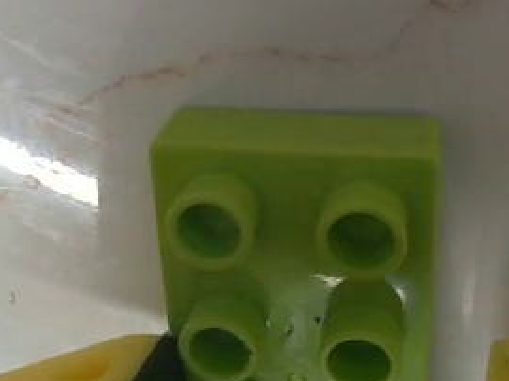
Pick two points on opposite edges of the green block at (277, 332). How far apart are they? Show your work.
Real size ≈ 3.0 cm
Edge pixels: (176, 332), (430, 332)
Size in the image = 430 - 176 = 254 px
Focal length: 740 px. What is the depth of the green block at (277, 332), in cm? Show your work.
Distance = focal length × real size / size in the image = 740 × 3.0 / 254 = 8.7 cm
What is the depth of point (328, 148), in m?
0.079
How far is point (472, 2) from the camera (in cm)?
8.2
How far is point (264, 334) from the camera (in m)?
0.087
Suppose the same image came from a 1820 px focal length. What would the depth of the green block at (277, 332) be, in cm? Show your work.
Distance = focal length × real size / size in the image = 1820 × 3.0 / 254 = 21.5 cm
